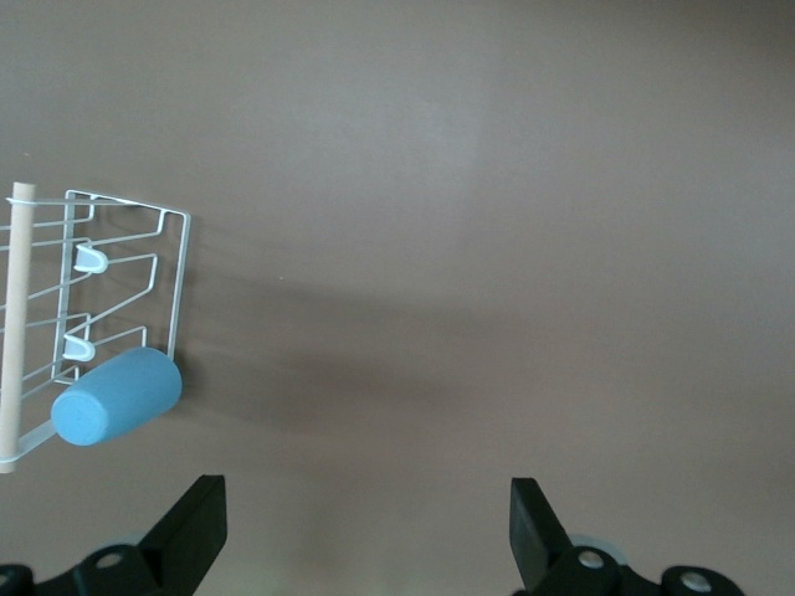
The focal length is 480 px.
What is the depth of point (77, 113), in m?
0.536
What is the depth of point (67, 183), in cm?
55.0
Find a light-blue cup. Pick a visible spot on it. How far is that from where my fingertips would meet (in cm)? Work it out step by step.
Where the fingertips would meet: pixel (371, 485), depth ≈ 16.4 cm
Light-blue cup: pixel (133, 388), depth ≈ 48.4 cm
Forward = object depth - fingertip depth = 48.4 - 16.4 = 32.0 cm
Right of the fingertips ≈ -26.1 cm
Down from the fingertips ≈ 2.4 cm
Distance = sqrt(forward^2 + right^2 + down^2) = sqrt(32.0^2 + (-26.1)^2 + 2.4^2) = 41.4 cm
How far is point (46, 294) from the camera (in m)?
0.567
